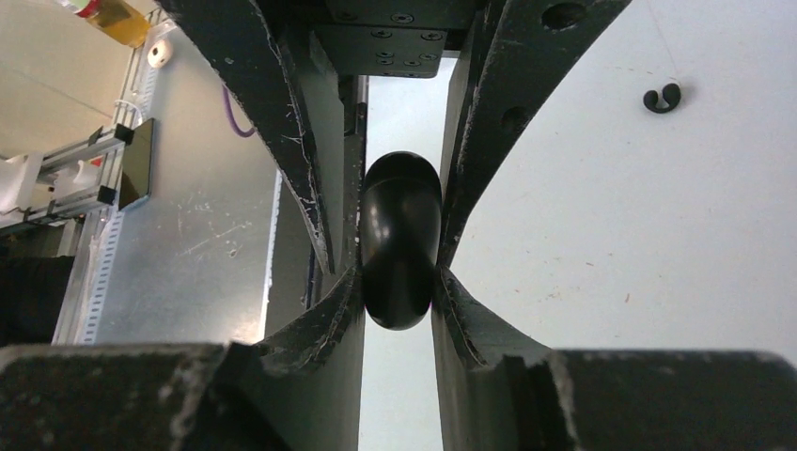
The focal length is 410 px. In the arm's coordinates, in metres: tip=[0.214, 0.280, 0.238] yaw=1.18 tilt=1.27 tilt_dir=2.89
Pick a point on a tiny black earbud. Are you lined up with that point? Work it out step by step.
Tiny black earbud: at (671, 93)
Spot straight below the gripper: (400, 273)
Gap right in the picture ≈ 0.151 m
Gap up in the picture ≈ 0.182 m
Picture right, in the arm's axes = (cos(yaw), sin(yaw)) = (cos(1.18), sin(1.18)) = (0.381, 0.925)
Picture up, in the arm's axes = (-sin(yaw), cos(yaw)) = (-0.925, 0.381)
Move = gap right × picture right + gap up × picture up = 0.151 × (0.381, 0.925) + 0.182 × (-0.925, 0.381) = (-0.111, 0.209) m
Goal = tip + move = (0.214, 0.280) + (-0.111, 0.209) = (0.103, 0.489) m
Length of the move = √((-0.111)² + 0.209²) = 0.237 m
Lined up (within 0.02 m)? 0.237 ≥ 0.02, so no
